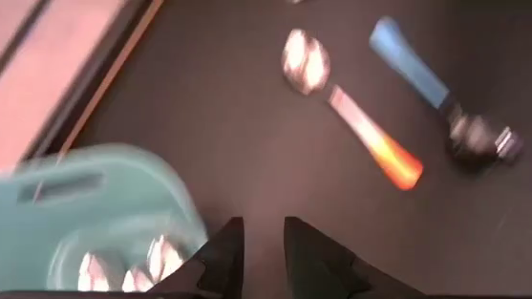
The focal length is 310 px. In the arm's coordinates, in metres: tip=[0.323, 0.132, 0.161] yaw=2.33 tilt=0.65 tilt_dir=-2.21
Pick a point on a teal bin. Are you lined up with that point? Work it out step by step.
Teal bin: at (69, 210)
Where the gripper would land if it went straight down: (271, 251)
Error right in the picture ≈ -0.157 m
Error up in the picture ≈ 0.029 m
Picture right, in the arm's axes = (cos(yaw), sin(yaw)) = (cos(2.33), sin(2.33)) = (-0.688, 0.725)
Picture up, in the arm's axes = (-sin(yaw), cos(yaw)) = (-0.725, -0.688)
Move = error right · picture right + error up · picture up = -0.157 · (-0.688, 0.725) + 0.029 · (-0.725, -0.688) = (0.087, -0.134) m
Goal = tip + move = (0.323, 0.132) + (0.087, -0.134) = (0.410, -0.002) m
Length of the move = √(0.087² + (-0.134)²) = 0.160 m
Lined up (within 0.02 m)? 0.160 ≥ 0.02, so no
